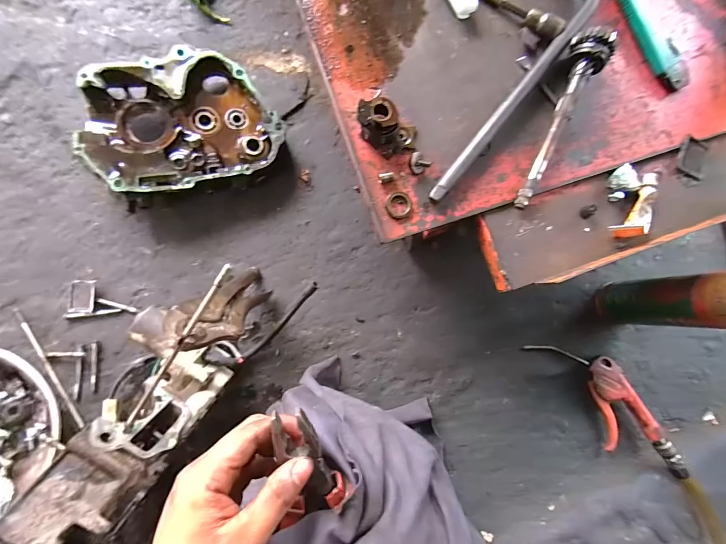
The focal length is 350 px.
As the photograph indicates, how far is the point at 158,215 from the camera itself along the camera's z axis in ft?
1.584

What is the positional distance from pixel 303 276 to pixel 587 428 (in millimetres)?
475

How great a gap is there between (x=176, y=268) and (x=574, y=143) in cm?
52.0

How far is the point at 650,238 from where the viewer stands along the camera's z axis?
380 mm

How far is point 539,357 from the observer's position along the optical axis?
52.5 centimetres

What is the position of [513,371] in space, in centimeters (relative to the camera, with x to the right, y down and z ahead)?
(22.3, 14.8, 52.3)

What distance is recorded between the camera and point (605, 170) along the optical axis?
387mm

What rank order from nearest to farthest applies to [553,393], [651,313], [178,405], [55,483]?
[55,483], [178,405], [651,313], [553,393]

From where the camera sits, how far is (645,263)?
1.835ft

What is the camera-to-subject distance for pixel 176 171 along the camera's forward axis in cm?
44.7

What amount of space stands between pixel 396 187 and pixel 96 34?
0.508 meters

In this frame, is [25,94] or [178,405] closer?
[178,405]

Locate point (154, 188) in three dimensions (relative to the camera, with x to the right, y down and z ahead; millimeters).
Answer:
(-262, -105, 441)

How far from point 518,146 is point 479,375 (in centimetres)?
31.6

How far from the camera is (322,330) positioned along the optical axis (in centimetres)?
49.7

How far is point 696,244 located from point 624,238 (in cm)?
32.3

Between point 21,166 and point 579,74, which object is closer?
point 579,74

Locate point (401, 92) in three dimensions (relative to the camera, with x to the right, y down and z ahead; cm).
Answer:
(4.0, -19.0, 37.1)

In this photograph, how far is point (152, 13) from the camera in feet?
1.696

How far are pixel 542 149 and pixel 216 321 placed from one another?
1.220 feet

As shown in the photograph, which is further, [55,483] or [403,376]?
[403,376]

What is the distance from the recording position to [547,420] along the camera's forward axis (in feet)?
1.719

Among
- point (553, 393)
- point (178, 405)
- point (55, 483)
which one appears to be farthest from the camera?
point (553, 393)
